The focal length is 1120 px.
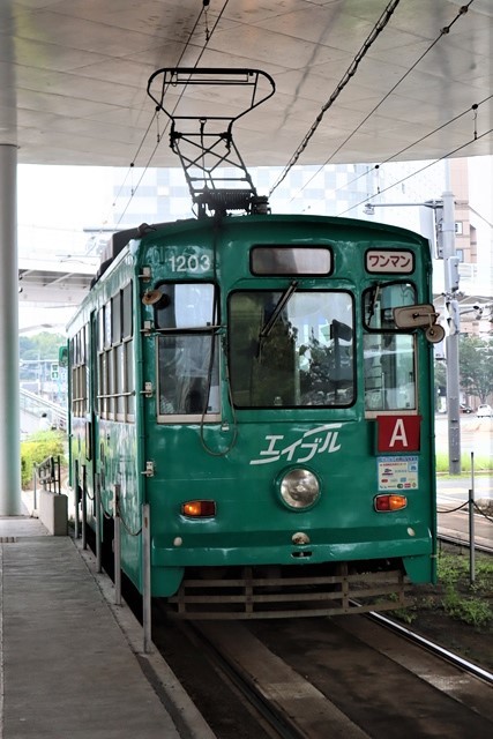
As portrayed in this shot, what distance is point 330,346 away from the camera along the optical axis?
783cm

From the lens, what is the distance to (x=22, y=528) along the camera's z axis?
18.1m

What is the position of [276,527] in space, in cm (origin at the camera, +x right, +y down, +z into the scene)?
(21, 109, 774)

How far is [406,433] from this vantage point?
7988 mm

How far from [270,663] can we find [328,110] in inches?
581

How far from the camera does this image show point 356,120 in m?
22.0

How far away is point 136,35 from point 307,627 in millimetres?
10018

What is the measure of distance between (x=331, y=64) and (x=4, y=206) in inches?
278

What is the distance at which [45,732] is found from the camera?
5793 mm

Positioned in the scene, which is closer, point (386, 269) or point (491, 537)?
point (386, 269)

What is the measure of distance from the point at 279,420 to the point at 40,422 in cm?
4681

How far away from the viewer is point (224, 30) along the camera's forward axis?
52.5 ft

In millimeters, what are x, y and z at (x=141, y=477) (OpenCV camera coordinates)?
(-731, 751, 7762)

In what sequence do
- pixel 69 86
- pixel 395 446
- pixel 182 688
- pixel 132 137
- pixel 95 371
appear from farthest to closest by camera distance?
pixel 132 137
pixel 69 86
pixel 95 371
pixel 395 446
pixel 182 688

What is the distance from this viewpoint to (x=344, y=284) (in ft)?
26.0

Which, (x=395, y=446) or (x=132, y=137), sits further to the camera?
(x=132, y=137)

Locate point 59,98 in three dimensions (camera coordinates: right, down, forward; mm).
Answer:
(-3321, -4807, 19812)

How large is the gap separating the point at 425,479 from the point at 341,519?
0.72m

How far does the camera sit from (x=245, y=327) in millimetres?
7758

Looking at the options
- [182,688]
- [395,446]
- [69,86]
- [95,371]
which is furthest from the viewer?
[69,86]

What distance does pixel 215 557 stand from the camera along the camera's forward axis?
7684 millimetres

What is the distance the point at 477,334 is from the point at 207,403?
131 feet

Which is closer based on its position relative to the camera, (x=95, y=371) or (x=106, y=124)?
(x=95, y=371)
